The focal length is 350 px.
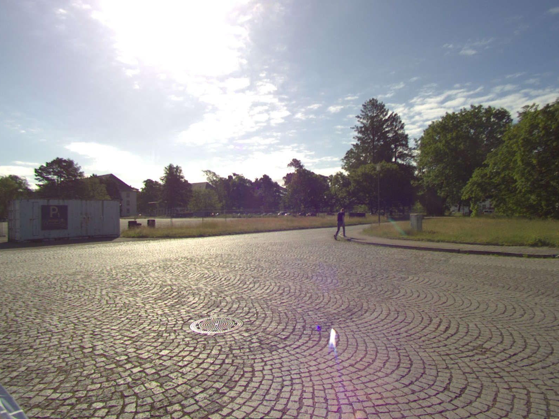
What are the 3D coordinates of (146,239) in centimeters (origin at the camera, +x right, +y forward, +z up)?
(-922, 2371, -200)

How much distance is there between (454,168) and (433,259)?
162ft

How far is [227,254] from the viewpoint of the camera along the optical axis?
12.7m

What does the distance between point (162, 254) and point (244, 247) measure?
4243 millimetres

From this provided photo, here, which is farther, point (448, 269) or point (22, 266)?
point (22, 266)

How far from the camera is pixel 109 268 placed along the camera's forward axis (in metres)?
9.58

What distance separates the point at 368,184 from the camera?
74.1 meters

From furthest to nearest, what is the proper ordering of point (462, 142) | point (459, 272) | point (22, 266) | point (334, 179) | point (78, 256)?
point (334, 179)
point (462, 142)
point (78, 256)
point (22, 266)
point (459, 272)

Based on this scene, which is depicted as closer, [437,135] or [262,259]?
[262,259]

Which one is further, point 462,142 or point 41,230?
point 462,142

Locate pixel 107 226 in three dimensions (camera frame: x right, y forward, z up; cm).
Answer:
(-1199, 2375, -115)

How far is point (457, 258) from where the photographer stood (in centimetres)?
1111

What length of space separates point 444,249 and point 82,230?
21.2m

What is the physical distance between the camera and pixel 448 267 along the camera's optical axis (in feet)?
30.1

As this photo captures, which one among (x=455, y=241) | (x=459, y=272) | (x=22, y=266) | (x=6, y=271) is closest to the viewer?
(x=459, y=272)

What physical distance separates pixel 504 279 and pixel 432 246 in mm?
6906

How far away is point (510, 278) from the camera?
7.49 metres

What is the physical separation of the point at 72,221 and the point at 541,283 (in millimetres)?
23729

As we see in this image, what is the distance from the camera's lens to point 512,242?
44.6ft

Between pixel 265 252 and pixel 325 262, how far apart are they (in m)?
3.64

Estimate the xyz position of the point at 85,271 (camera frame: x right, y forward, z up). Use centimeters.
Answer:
(-532, 934, -165)

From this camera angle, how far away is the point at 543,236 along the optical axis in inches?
529

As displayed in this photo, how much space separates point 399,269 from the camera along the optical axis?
915cm
